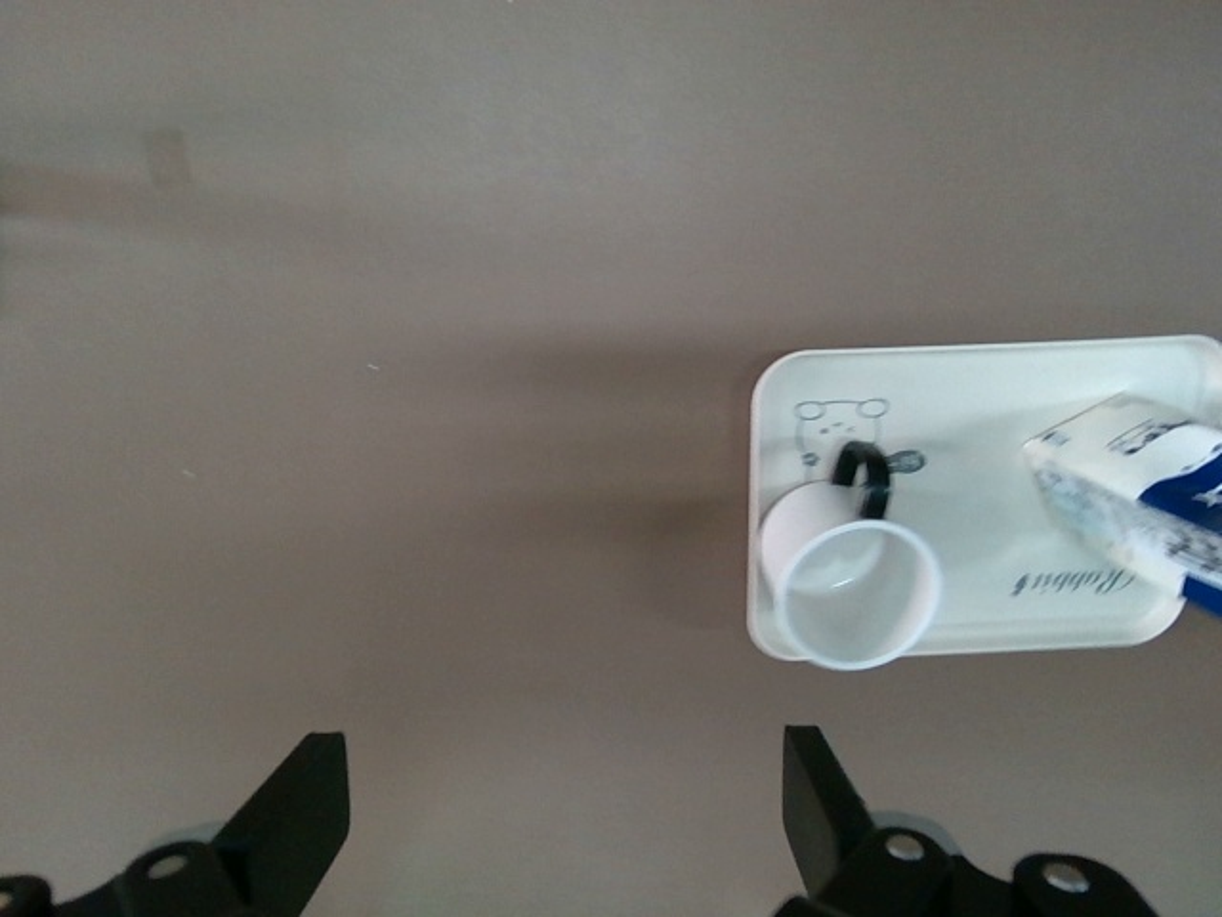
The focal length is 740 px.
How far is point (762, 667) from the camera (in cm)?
53.3
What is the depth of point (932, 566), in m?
0.458
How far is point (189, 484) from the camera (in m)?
0.486
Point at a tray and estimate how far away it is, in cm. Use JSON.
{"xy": [951, 411], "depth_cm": 47.4}
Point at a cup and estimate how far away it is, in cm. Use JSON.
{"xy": [854, 577], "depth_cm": 51.0}
